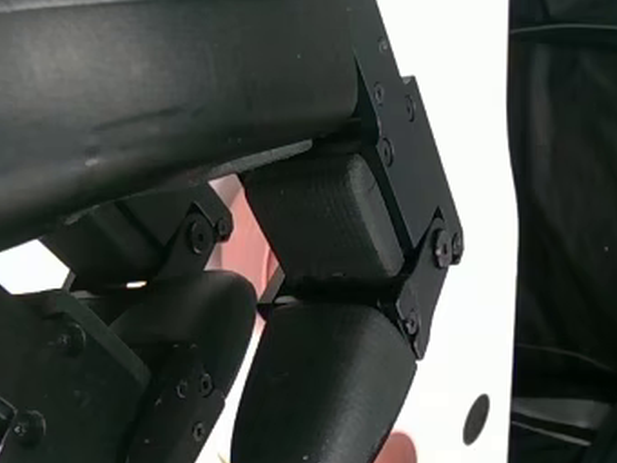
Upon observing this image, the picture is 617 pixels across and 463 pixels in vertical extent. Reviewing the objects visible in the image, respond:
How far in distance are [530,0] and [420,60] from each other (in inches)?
19.11

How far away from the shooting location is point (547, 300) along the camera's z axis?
1101 millimetres

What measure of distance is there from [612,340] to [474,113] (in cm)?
63.1

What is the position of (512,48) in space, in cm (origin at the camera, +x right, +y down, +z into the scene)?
(27.3, -24.3, 96.5)

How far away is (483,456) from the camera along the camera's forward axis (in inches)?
30.90

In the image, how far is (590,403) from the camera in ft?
3.31

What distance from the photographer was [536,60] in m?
0.95

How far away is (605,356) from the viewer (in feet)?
3.53

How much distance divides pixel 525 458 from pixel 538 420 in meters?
0.06

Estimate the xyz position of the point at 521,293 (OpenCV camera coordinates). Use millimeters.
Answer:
(342, 99, 1128)

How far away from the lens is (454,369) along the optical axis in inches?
26.40

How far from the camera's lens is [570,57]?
918 mm

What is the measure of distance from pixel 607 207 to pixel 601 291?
0.446ft

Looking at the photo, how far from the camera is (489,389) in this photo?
2.466ft

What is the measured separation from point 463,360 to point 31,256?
18.71 inches

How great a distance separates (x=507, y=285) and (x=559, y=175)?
341 mm

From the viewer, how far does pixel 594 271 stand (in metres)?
1.03

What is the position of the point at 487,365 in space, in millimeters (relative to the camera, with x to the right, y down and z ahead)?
(187, 140, 731)
